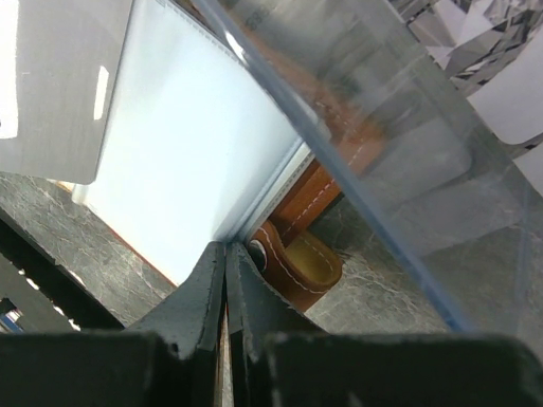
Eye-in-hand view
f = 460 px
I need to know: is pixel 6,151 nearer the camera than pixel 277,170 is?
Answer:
No.
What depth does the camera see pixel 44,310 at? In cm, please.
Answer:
24.9 cm.
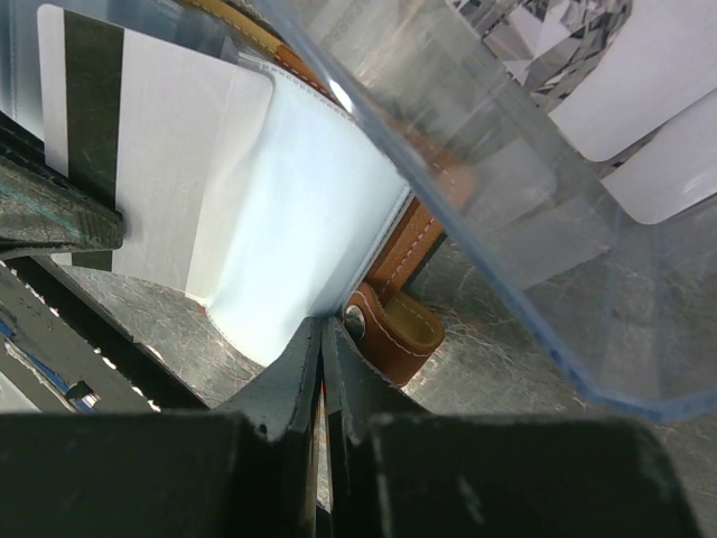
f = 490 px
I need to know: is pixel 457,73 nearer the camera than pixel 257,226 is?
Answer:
Yes.
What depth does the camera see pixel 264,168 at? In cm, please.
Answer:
13.1 cm.
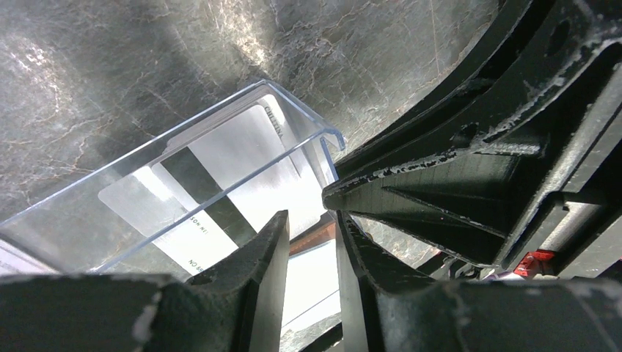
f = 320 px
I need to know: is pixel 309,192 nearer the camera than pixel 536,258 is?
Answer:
No.
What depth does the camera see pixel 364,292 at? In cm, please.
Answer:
6.4 cm.
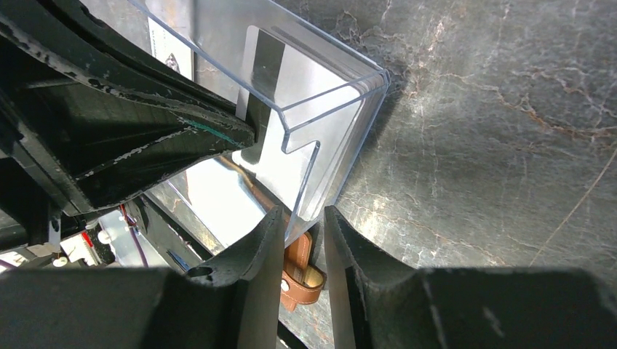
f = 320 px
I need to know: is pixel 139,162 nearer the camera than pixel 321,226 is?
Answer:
Yes.
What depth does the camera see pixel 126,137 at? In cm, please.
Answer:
12.9 cm.
